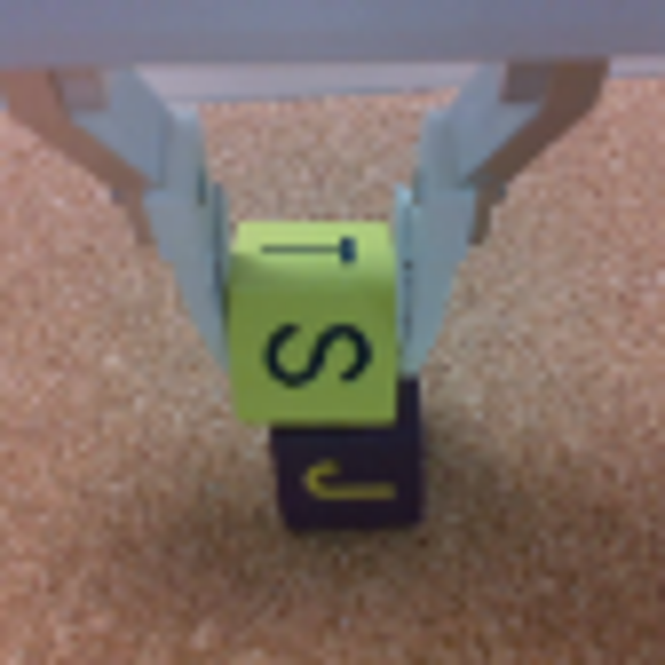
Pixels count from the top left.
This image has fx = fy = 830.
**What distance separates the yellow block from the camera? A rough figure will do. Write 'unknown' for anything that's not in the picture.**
Somewhere near 179 millimetres.

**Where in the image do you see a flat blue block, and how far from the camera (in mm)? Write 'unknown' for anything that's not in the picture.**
unknown

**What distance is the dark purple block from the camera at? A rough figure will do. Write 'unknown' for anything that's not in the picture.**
About 199 millimetres.

